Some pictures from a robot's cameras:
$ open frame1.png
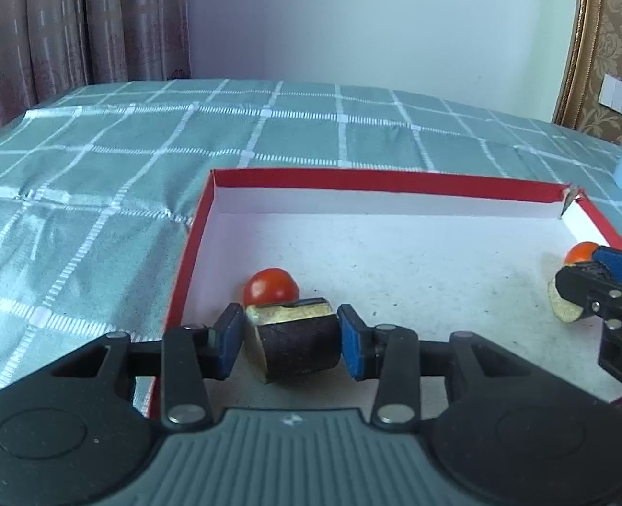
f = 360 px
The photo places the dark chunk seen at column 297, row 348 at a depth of 5.2 in.
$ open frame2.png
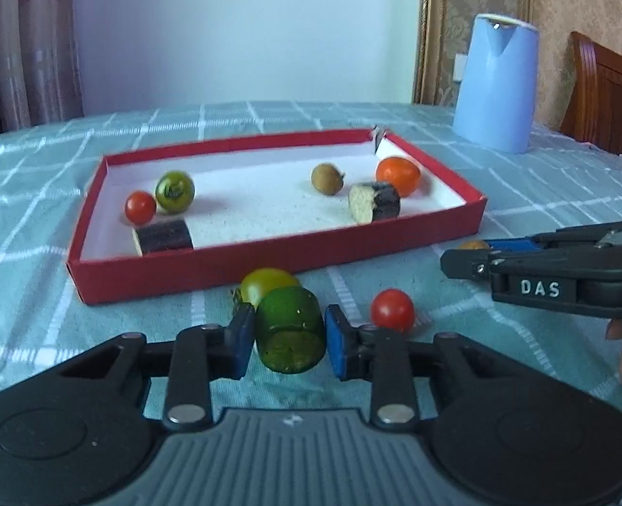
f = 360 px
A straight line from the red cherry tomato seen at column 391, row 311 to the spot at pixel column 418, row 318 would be 1.3 in long.
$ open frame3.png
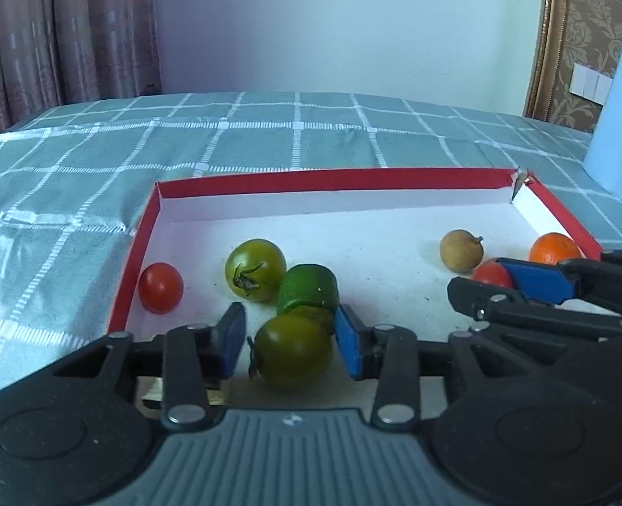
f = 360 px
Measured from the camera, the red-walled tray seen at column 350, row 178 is 10.4 in away.
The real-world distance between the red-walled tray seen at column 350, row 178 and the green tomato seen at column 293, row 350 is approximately 6.2 in.
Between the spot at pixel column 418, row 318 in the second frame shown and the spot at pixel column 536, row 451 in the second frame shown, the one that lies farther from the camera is the spot at pixel column 418, row 318 in the second frame shown.
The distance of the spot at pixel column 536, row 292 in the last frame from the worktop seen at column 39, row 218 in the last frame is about 14.7 in.
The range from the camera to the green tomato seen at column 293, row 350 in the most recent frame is 5.7 in.
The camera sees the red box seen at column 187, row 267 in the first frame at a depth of 6.9 in.
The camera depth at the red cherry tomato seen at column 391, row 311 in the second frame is 7.4 in.
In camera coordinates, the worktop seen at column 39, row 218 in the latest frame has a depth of 9.8 in.
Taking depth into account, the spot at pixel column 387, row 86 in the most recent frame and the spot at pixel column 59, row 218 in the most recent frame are 39.5 in apart.
